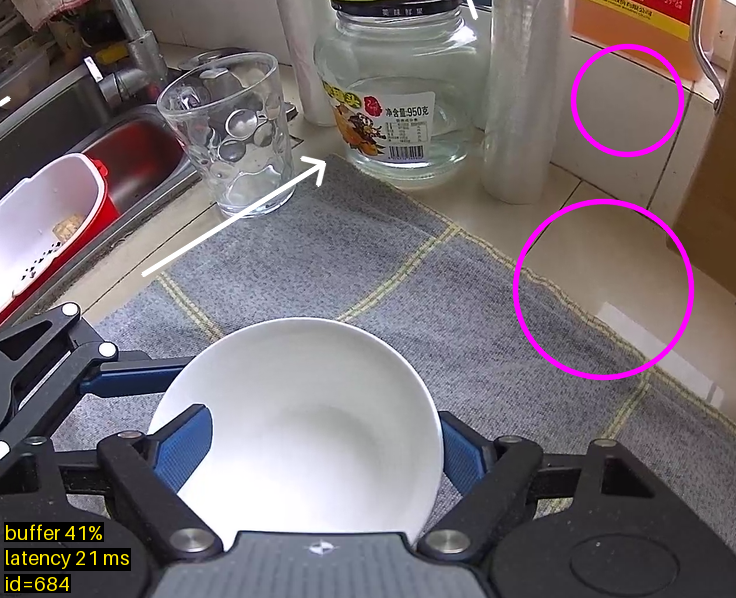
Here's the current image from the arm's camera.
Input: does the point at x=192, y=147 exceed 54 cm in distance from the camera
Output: no
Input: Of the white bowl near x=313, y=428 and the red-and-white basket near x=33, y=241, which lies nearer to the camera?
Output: the white bowl
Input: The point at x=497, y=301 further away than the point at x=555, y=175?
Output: no
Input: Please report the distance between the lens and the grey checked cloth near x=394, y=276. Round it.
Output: 25 cm
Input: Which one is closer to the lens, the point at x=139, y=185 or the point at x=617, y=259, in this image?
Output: the point at x=617, y=259
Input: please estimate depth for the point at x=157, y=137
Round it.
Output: 42 cm
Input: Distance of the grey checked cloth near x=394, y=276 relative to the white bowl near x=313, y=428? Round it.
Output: 12 cm
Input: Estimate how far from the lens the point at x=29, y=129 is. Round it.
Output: 59 cm
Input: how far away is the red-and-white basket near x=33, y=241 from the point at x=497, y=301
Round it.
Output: 50 cm
